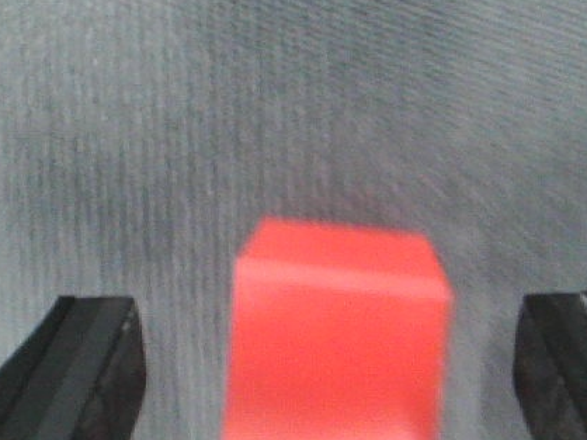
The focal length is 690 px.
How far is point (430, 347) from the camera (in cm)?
10.7
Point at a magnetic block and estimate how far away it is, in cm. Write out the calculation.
Pixel: (341, 307)
Edges: (230, 350), (443, 368)
Span in the image = √((443 − 230)² + (368 − 350)²) = 214 px
Real span ≈ 3.3 cm
Depth = focal length × real span ÷ span in the image = 690 × 3.3 ÷ 214 = 10.6 cm
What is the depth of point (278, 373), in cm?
10.8
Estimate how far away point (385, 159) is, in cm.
13.6
